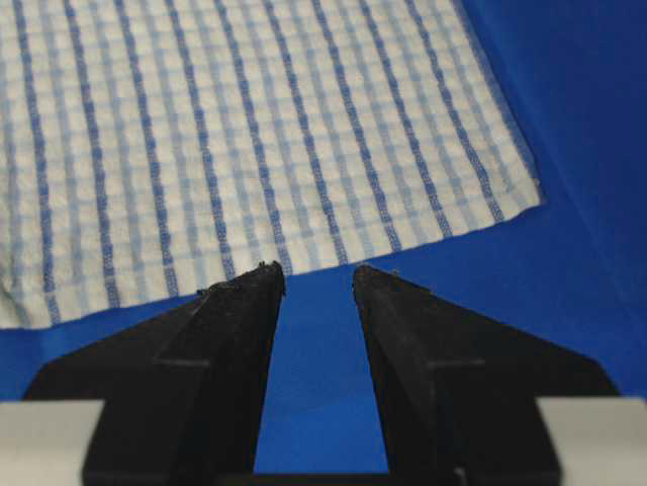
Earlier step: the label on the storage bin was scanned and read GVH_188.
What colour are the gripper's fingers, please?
The gripper's fingers are black.
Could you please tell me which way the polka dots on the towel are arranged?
No polka dots; it has stripes.
I want to know how far the surface at (254, 207) is from the surface at (583, 314). Measure in m. Just the number.
0.167
Say the depth of the surface at (409, 438). Measure in m. Just the number.
0.109
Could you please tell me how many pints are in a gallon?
Eight pints.
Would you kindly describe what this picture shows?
A pale cloth with blue stripes lies on a plain blue surface, with the two dark fingers of a gripper reaching in from the bottom.
Between the surface at (426, 86) and the surface at (407, 417), which is nearer the lens?
surface at (407, 417)
The towel near (253, 132) to the surface at (409, 438), how far (m)? Just the number.
0.253
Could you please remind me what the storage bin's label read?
The storage bin's label read GVH_188.
